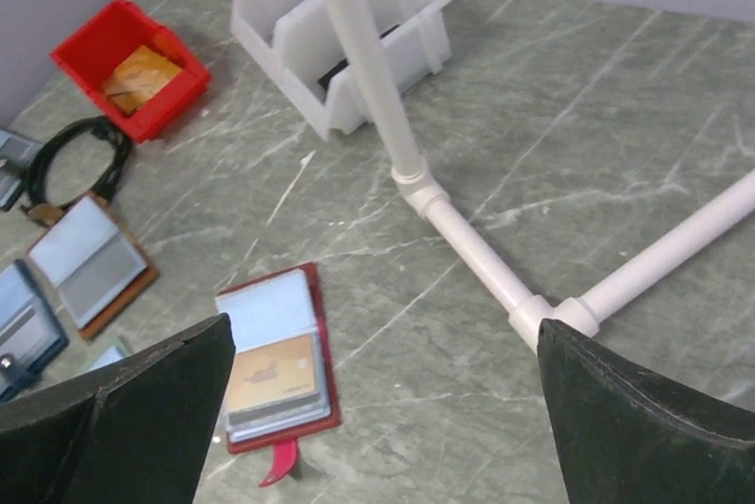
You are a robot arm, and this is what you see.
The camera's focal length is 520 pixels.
The lateral correction needed for the holder at (275,365) is to the left.
The estimated depth of the holder at (275,365) from the camera is 462 millimetres.
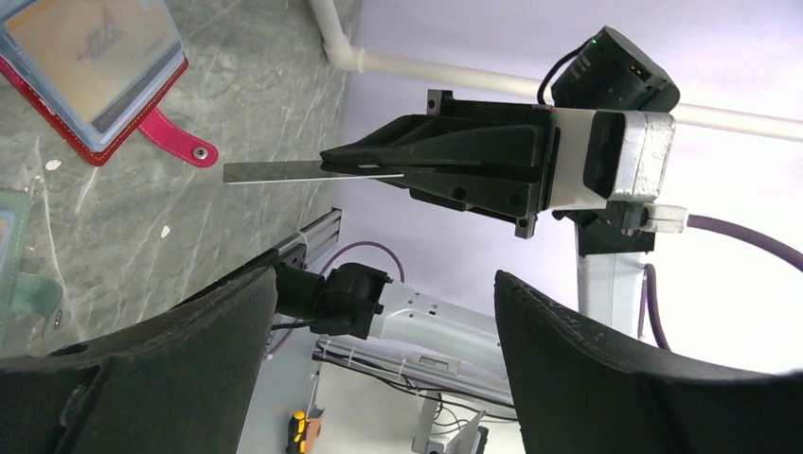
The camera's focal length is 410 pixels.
The lateral correction needed for the holder at (85,71) is to the left.
The estimated depth of the holder at (85,71) from the camera is 209 millimetres.
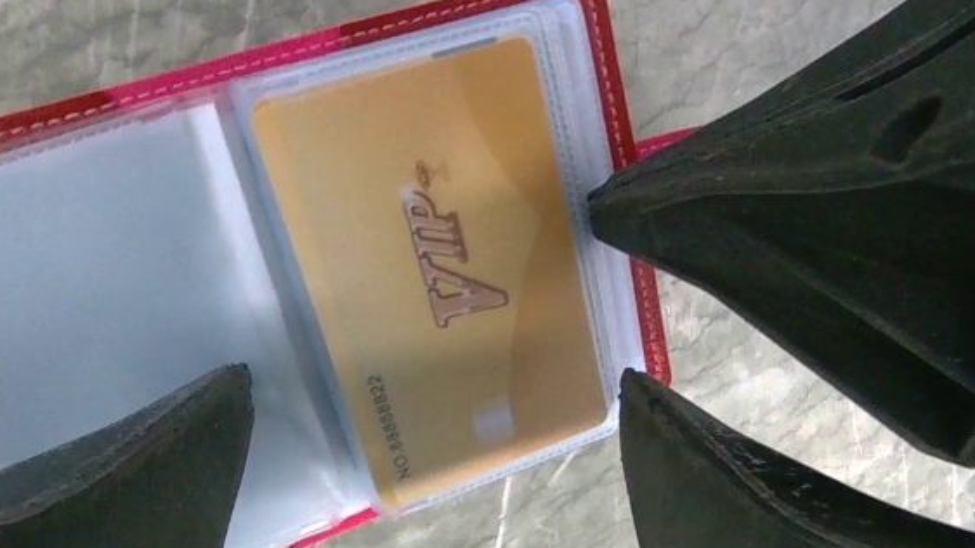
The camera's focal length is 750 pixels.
The lateral correction needed for the pale blue-grey sleeve at (42,273) is to the left.
The estimated depth of the pale blue-grey sleeve at (42,273) from the camera is 121 millimetres.
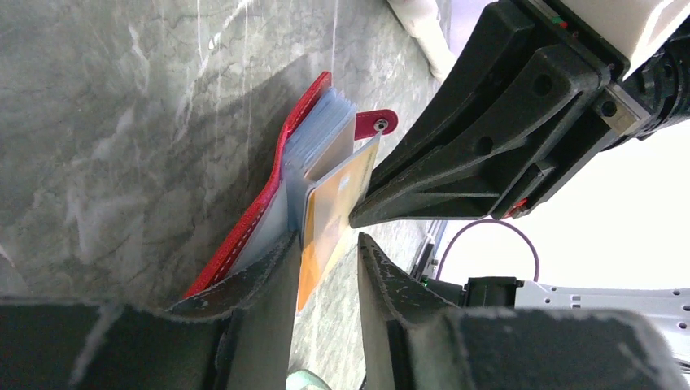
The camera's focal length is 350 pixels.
The estimated depth of the tan-orange credit card at (329,214) from the camera is 161 millimetres.
